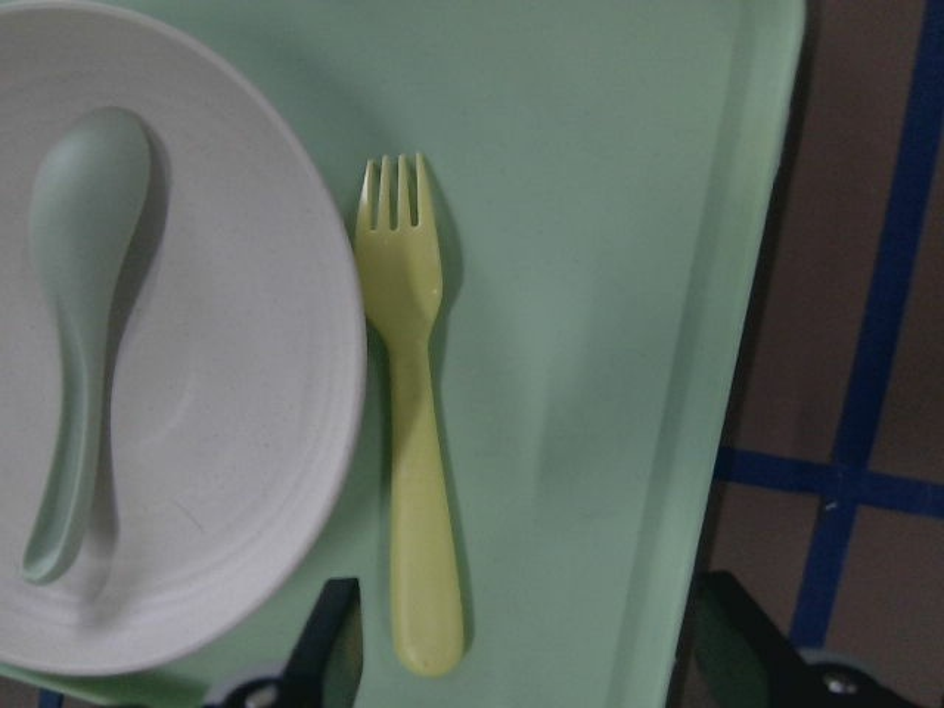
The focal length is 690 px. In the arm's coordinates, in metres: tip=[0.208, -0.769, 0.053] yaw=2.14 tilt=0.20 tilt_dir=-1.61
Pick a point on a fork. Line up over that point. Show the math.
Fork: pixel (398, 254)
Where the gripper would land: (542, 546)
Error right in the picture ≈ -0.041 m
Error up in the picture ≈ 0.089 m
Picture right, in the arm's axes = (cos(yaw), sin(yaw)) = (cos(2.14), sin(2.14)) = (-0.539, 0.842)
Picture up, in the arm's axes = (-sin(yaw), cos(yaw)) = (-0.842, -0.539)
Move = error right × picture right + error up × picture up = -0.041 × (-0.539, 0.842) + 0.089 × (-0.842, -0.539) = (-0.053, -0.082) m
Target = tip + move = (0.208, -0.769) + (-0.053, -0.082) = (0.155, -0.851) m
Length of the move = √((-0.053)² + (-0.082)²) = 0.098 m
Lined up before moving (within 0.02 m)? 0.098 ≥ 0.02, so no
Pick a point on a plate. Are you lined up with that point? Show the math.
Plate: pixel (238, 379)
Where the gripper would land: (542, 546)
Error right in the picture ≈ -0.096 m
Error up in the picture ≈ 0.053 m
Picture right, in the arm's axes = (cos(yaw), sin(yaw)) = (cos(2.14), sin(2.14)) = (-0.539, 0.842)
Picture up, in the arm's axes = (-sin(yaw), cos(yaw)) = (-0.842, -0.539)
Move = error right × picture right + error up × picture up = -0.096 × (-0.539, 0.842) + 0.053 × (-0.842, -0.539) = (0.007, -0.109) m
Target = tip + move = (0.208, -0.769) + (0.007, -0.109) = (0.215, -0.878) m
Length of the move = √(0.007² + (-0.109)²) = 0.109 m
Lined up (within 0.02 m)? 0.109 ≥ 0.02, so no
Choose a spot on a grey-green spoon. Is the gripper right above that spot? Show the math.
Grey-green spoon: pixel (90, 188)
Where the gripper would land: (542, 546)
Error right in the picture ≈ -0.134 m
Error up in the picture ≈ 0.112 m
Picture right, in the arm's axes = (cos(yaw), sin(yaw)) = (cos(2.14), sin(2.14)) = (-0.539, 0.842)
Picture up, in the arm's axes = (-sin(yaw), cos(yaw)) = (-0.842, -0.539)
Move = error right × picture right + error up × picture up = -0.134 × (-0.539, 0.842) + 0.112 × (-0.842, -0.539) = (-0.022, -0.173) m
Target = tip + move = (0.208, -0.769) + (-0.022, -0.173) = (0.186, -0.942) m
Length of the move = √((-0.022)² + (-0.173)²) = 0.174 m
Lined up (within 0.02 m)? 0.174 ≥ 0.02, so no
